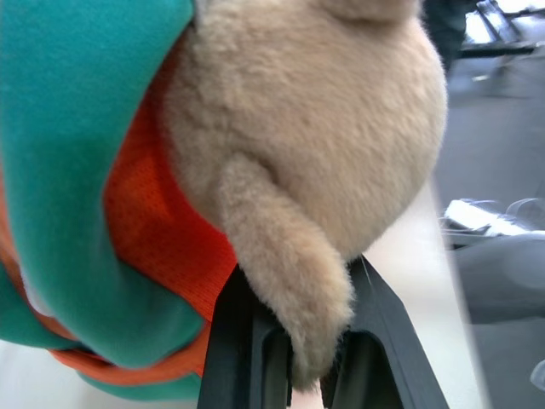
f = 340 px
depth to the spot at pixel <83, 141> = 0.057 m
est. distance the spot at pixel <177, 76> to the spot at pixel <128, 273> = 0.047 m
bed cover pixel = Not in frame
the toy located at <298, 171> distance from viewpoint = 0.064 m
